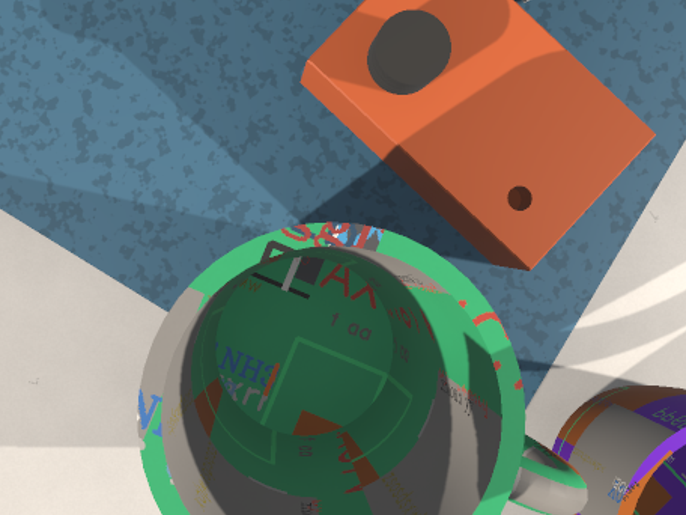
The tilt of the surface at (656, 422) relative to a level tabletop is 90°.
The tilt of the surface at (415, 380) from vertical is 5°.
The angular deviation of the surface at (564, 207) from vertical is 90°.
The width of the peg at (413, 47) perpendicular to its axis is 19 mm.
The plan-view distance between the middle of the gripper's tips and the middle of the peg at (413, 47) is 113 mm.
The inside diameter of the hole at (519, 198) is 7 mm.
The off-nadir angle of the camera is 7°.
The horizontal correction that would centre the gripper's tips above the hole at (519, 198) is 97 mm.
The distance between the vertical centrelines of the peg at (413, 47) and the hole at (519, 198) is 50 mm.
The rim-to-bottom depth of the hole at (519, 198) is 9 mm.
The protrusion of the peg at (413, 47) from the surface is 15 mm.
